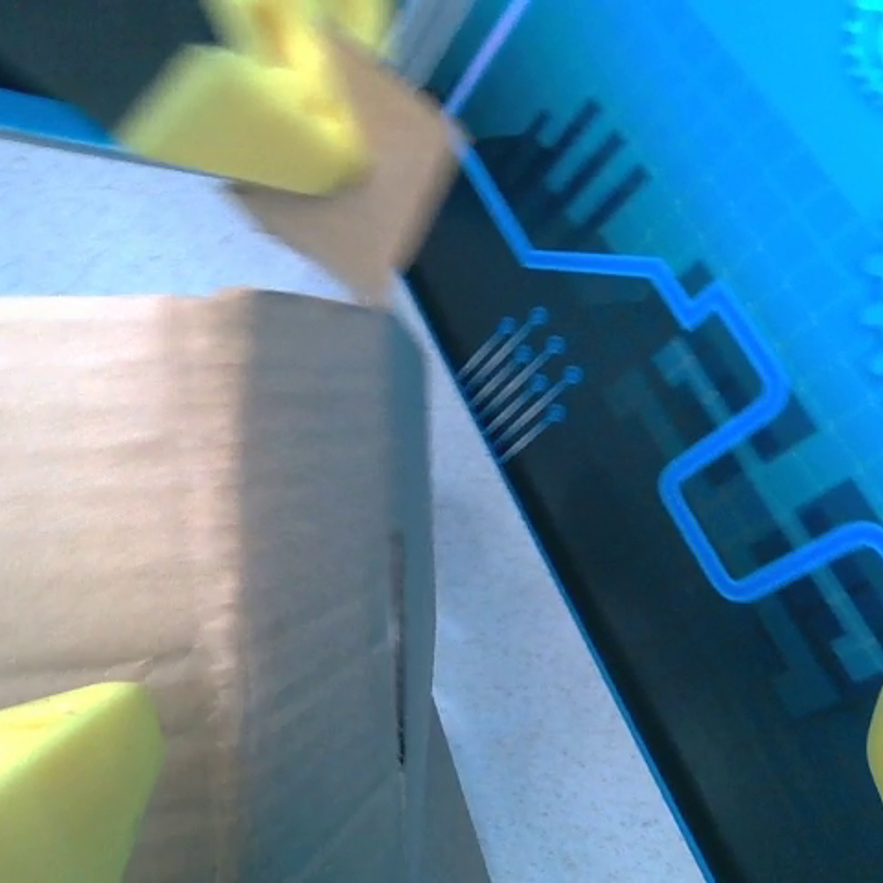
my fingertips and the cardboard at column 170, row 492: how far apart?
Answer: About 0.06 m
